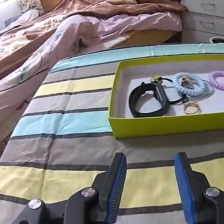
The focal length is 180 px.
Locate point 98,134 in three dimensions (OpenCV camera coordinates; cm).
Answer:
(-1.9, 3.0, 24.0)

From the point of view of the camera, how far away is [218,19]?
3.073ft

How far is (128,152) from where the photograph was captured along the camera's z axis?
0.210m

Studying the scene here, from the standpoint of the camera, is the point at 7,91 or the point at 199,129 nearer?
the point at 199,129

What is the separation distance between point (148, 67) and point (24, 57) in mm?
672

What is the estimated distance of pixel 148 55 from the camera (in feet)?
1.256

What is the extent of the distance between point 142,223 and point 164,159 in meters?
0.076

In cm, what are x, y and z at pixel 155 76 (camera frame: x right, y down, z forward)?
(7.2, -6.0, 29.1)

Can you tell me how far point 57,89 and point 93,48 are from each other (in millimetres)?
511

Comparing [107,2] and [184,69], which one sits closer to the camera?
[184,69]

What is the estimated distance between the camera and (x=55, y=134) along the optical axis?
25.5cm

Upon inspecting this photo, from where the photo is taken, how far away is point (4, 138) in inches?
22.44

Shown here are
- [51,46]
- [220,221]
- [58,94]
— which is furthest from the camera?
[51,46]

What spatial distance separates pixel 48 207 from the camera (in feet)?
0.261

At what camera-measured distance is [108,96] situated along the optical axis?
0.299m

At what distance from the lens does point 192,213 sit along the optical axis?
0.215 ft

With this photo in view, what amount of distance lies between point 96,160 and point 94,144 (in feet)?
0.083
